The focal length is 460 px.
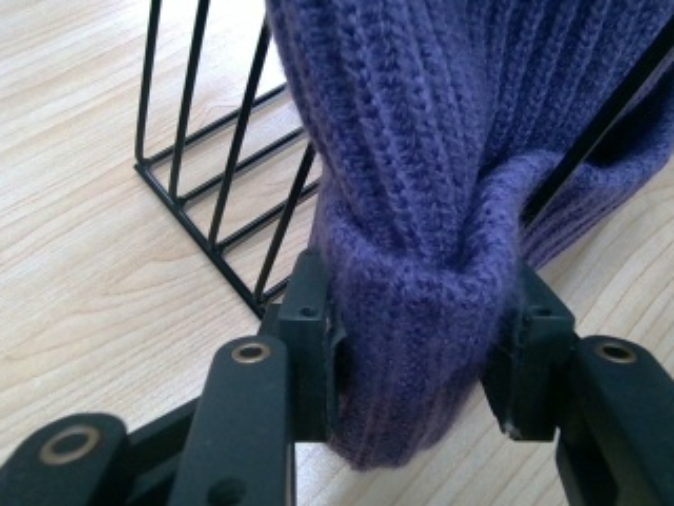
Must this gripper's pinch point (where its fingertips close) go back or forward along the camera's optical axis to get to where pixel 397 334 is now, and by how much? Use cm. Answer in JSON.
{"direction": "back", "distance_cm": 4.3}

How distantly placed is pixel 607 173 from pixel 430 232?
46 mm

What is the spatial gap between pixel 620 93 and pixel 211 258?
0.160m

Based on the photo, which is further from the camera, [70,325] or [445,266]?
[70,325]

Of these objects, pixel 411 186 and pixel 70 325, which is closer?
pixel 411 186

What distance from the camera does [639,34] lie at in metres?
0.078

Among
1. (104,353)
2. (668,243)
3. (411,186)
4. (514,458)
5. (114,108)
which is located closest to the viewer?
(411,186)

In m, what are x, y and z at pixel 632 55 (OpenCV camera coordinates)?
(0.053, -0.036, 0.080)

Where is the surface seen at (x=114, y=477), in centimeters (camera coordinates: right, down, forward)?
(-2.5, 2.6, 5.3)

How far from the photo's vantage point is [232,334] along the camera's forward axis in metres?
0.183

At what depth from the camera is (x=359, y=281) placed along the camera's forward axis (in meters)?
0.070

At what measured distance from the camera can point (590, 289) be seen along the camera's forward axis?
0.191 metres

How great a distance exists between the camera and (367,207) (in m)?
0.069

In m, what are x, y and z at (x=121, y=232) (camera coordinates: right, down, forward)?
(-0.095, -0.009, 0.206)

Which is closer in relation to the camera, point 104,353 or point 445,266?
point 445,266

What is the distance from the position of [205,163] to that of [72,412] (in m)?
0.120

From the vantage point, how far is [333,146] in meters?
0.067

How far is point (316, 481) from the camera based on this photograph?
15.7cm

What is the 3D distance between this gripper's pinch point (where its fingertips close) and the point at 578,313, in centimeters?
11.4

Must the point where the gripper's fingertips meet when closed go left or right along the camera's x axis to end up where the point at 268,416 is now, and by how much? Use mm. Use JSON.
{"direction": "left", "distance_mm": 23}

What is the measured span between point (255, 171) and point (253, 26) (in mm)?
115

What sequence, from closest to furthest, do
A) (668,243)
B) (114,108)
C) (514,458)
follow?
(514,458) < (668,243) < (114,108)

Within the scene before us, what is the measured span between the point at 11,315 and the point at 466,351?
0.190m

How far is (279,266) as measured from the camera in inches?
7.74

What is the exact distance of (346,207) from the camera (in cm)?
7.3

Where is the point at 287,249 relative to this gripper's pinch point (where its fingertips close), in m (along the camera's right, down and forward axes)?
(-0.036, -0.009, 0.088)

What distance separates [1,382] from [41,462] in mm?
155
